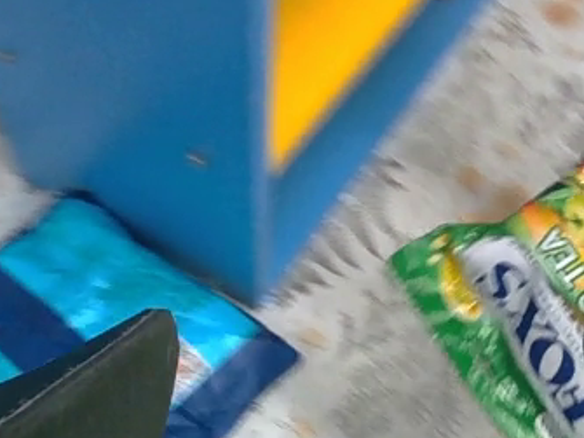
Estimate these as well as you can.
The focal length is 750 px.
Quick one: the point at x=541, y=60 or the point at x=426, y=339, which is farther out from the camera?
=> the point at x=541, y=60
What is the distance between the camera and the point at x=292, y=346, in cm?
=> 48.6 cm
Find the real distance, not the image one, between the point at x=426, y=339 and the point at x=359, y=180. (Unit: cm)
=> 13.6 cm
what depth is the point at x=264, y=68 at
(Unit: cm)
=> 32.3 cm
What's the depth of the point at x=382, y=14 in this frame, in cm?
=> 45.7 cm
Checking: how far is the point at x=541, y=60 from the point at x=570, y=301, in cm?
=> 42.0 cm
Is the point at x=359, y=180 more remote from the camera than the point at x=570, y=301? Return a boolean.
=> true
